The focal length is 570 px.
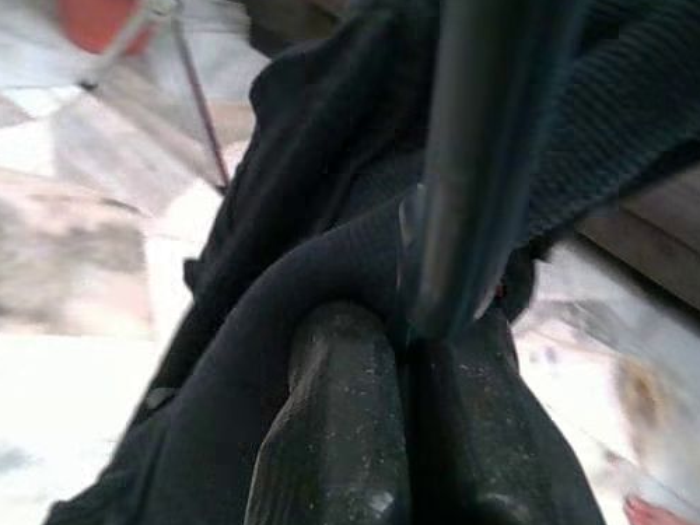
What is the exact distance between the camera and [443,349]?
70 mm

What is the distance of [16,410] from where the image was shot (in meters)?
0.799

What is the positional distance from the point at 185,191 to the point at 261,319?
43.69 inches

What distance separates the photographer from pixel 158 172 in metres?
1.154

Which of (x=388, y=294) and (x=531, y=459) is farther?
(x=388, y=294)

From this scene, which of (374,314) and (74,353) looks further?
(74,353)

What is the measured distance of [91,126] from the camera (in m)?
1.176

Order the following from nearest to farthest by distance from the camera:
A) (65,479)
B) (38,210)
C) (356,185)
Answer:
(356,185), (65,479), (38,210)

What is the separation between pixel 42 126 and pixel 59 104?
7.9 centimetres

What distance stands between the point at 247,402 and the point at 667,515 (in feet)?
3.871

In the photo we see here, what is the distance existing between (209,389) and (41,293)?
3.085 ft

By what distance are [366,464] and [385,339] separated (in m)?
0.023

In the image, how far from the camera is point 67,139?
3.721 ft

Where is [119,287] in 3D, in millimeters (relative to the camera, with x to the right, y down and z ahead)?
(-393, 43, 968)

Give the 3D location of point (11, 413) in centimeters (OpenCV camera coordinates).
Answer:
(-47.9, 21.5, 79.4)

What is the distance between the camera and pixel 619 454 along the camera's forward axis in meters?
1.088

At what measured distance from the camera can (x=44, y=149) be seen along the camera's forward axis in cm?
110.0

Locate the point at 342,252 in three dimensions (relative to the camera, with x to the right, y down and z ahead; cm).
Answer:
(-0.1, -0.2, 8.7)

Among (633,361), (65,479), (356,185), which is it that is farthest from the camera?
(633,361)

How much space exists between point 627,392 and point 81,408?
3.503ft

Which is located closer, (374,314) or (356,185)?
(374,314)

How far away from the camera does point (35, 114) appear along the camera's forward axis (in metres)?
1.149

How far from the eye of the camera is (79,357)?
2.867 ft
